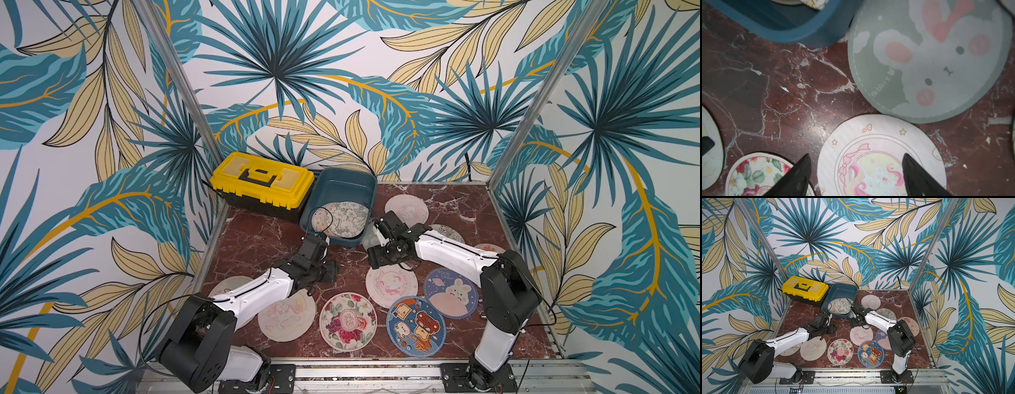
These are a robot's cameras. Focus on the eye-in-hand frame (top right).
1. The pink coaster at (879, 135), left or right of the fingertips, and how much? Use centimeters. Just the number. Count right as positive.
+3.2
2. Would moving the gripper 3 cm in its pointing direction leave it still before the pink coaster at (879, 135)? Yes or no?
Yes.
